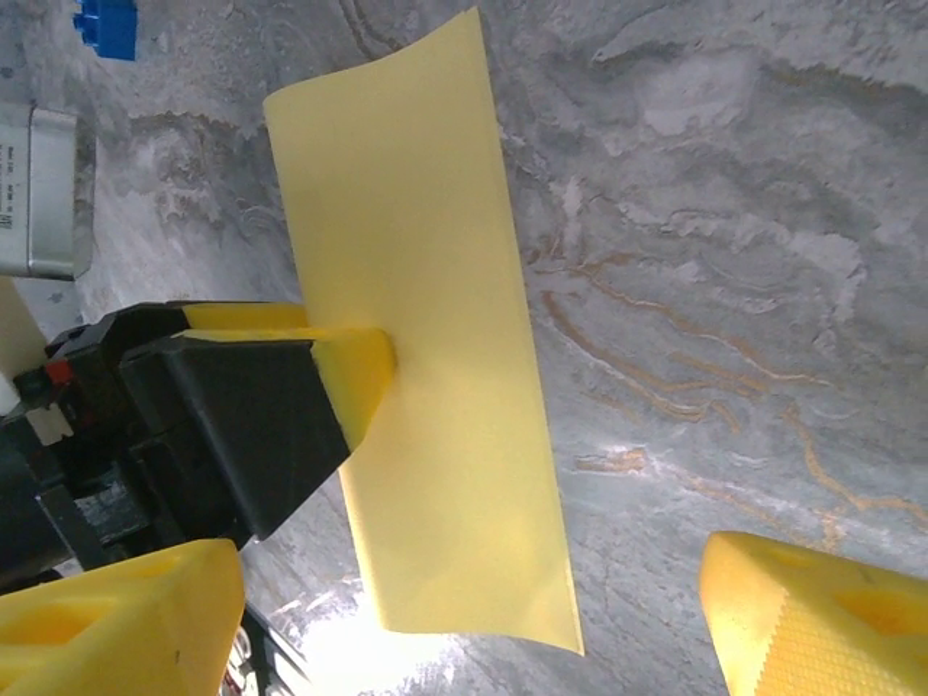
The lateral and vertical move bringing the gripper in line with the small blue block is 20.8 cm left and 10.4 cm up.
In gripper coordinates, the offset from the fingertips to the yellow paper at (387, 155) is 2.7 cm left, 4.9 cm up and 13.4 cm forward.
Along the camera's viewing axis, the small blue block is 32.3 cm out.
